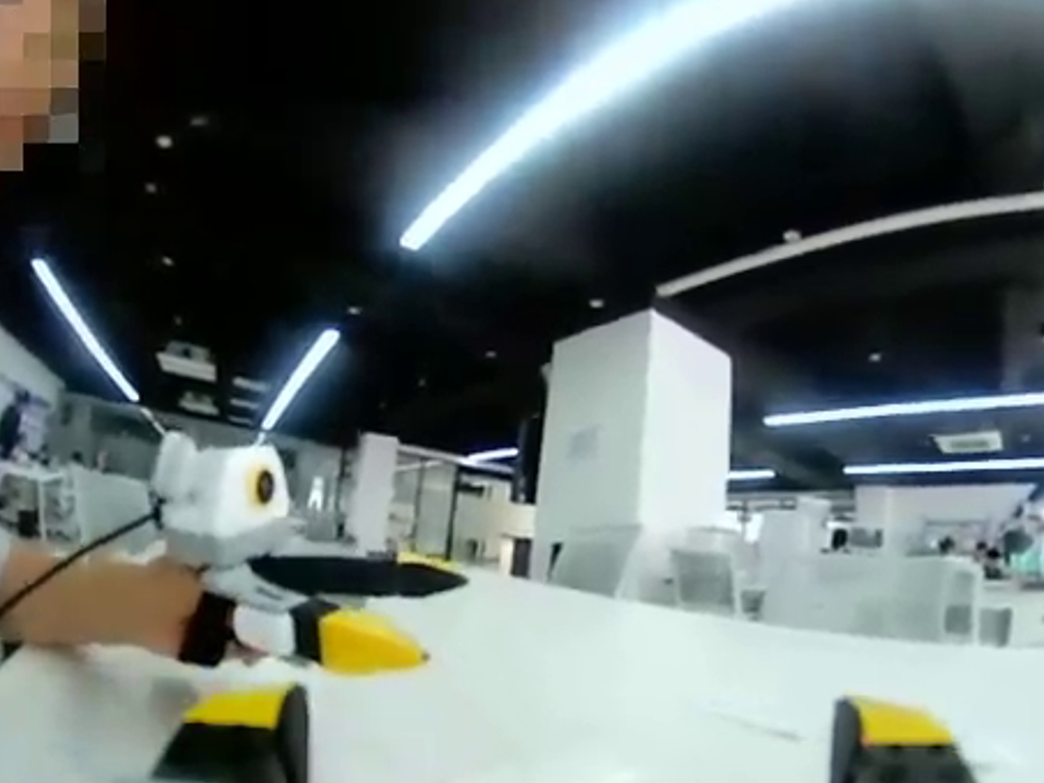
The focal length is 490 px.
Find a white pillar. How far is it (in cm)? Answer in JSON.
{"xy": [634, 446], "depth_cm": 294.7}
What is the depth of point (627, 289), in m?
3.235
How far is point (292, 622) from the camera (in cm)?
18.9
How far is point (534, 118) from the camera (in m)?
1.731
